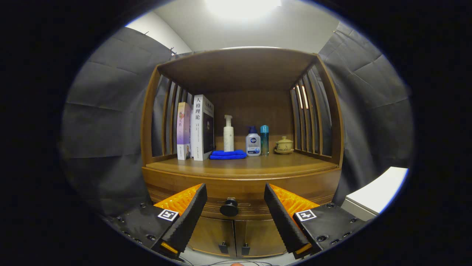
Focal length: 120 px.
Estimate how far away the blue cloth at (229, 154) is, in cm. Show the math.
True span ≈ 13.3 cm
Opposite edges: (210, 155), (245, 154)
Apparent span = √((245 − 210)² + (155 − 154)²) = 35 px
Distance = focal length × true span ÷ apparent span = 120 × 13.3 ÷ 35 = 45.6 cm
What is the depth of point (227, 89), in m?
0.59
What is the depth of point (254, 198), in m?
0.23
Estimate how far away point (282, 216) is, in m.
0.08
